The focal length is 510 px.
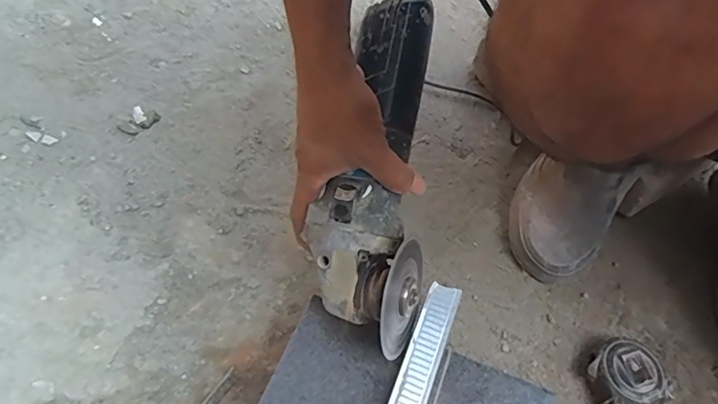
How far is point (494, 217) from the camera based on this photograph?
0.612 metres

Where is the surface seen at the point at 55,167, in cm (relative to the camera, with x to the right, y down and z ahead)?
(-33.2, -3.8, 57.4)

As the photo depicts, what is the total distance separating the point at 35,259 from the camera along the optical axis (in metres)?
0.502

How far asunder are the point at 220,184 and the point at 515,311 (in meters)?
0.355

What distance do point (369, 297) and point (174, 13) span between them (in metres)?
0.557

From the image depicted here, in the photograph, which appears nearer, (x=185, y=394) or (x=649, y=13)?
(x=649, y=13)

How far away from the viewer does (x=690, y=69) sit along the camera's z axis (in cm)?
17.6

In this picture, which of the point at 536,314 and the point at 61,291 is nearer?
the point at 61,291

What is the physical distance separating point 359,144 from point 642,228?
0.456 meters

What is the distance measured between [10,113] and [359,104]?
0.467 metres

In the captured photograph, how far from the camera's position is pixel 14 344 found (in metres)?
0.454

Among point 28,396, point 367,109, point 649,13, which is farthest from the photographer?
point 28,396

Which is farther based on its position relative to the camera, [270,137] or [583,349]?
[270,137]

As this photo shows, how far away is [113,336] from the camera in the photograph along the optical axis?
18.73 inches

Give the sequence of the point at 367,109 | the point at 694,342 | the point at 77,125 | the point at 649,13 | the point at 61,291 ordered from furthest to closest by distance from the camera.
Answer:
1. the point at 77,125
2. the point at 694,342
3. the point at 61,291
4. the point at 367,109
5. the point at 649,13

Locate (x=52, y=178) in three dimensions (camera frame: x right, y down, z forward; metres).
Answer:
(-0.329, -0.026, 0.563)

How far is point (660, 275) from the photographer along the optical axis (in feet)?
1.947

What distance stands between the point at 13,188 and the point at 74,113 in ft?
0.386

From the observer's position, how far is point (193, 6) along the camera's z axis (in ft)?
2.455

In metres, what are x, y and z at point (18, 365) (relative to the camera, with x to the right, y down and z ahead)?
(-0.289, 0.139, 0.445)

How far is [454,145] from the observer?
2.224 feet

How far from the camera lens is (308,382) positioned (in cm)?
40.1

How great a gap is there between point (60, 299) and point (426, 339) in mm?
341
